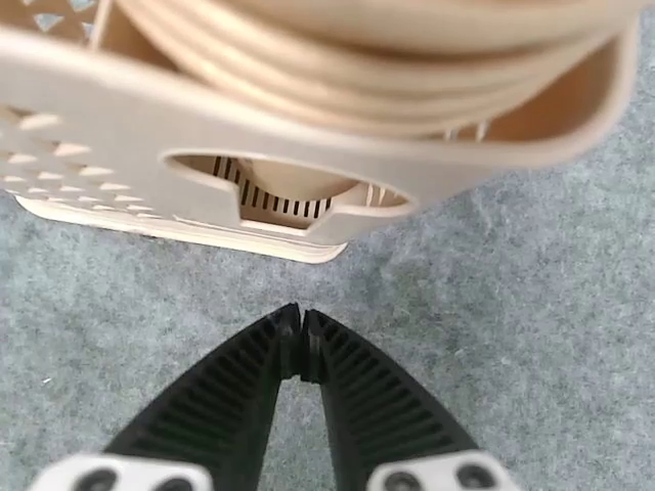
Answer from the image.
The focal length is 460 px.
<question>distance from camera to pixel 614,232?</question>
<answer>9.3 inches</answer>
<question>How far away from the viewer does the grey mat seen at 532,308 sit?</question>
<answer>8.8 inches</answer>
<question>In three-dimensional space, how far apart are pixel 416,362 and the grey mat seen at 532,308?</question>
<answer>2.5 inches</answer>
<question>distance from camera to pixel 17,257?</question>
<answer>7.4 inches</answer>
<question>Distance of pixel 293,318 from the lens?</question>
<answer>4.9 inches</answer>
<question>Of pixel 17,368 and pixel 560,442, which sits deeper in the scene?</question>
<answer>Pixel 560,442</answer>
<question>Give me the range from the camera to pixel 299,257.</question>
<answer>8.2 inches</answer>
